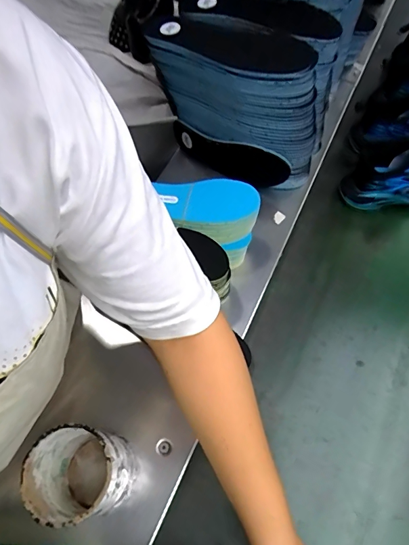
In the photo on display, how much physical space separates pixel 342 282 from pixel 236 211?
0.211 m

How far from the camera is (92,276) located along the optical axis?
0.273 m

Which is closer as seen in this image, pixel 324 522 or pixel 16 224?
pixel 16 224

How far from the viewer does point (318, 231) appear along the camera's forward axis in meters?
0.620

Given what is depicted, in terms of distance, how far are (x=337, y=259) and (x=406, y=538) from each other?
0.355 meters

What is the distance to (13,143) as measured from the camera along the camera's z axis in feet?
0.624

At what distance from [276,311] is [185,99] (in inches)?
13.50

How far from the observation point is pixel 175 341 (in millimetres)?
309

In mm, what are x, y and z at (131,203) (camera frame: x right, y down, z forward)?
(-46, -43, 245)

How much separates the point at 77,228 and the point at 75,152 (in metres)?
0.046

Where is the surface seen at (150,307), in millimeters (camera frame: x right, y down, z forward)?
(-38, 25, 280)

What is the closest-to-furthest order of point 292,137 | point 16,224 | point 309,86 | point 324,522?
point 16,224 < point 324,522 < point 309,86 < point 292,137

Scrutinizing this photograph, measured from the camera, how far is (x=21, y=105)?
0.187 m

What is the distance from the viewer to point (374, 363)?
51.3cm

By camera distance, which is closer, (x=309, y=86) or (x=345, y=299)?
(x=309, y=86)

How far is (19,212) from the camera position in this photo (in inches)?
8.22

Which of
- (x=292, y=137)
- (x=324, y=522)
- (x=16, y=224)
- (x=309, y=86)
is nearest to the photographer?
(x=16, y=224)

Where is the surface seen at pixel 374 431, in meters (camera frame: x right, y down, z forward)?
(0.206, 0.194, 0.477)

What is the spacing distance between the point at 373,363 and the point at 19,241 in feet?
1.504

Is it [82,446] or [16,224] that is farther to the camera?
[82,446]

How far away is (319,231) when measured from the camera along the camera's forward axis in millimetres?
620

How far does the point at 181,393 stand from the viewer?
317mm

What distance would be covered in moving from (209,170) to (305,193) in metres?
0.166
